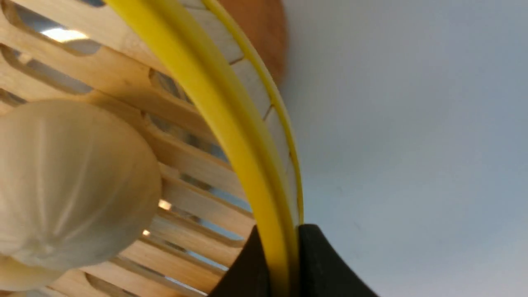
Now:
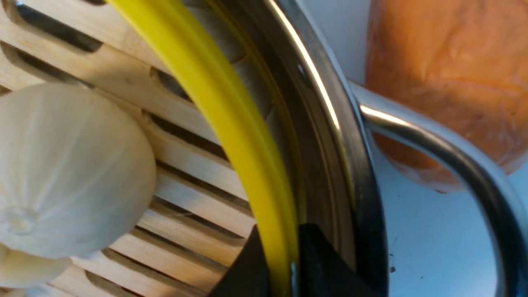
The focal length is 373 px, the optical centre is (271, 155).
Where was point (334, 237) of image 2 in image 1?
moved
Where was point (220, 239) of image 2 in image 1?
moved
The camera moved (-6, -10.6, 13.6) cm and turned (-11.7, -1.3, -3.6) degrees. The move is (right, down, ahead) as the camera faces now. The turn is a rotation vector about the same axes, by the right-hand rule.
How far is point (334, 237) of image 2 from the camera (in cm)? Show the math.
Match in image 1: it moved, so can't triangulate
Estimated depth ≈ 10.3 cm
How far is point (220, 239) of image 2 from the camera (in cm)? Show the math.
Match in image 1: it moved, so can't triangulate
Estimated depth ≈ 12.8 cm
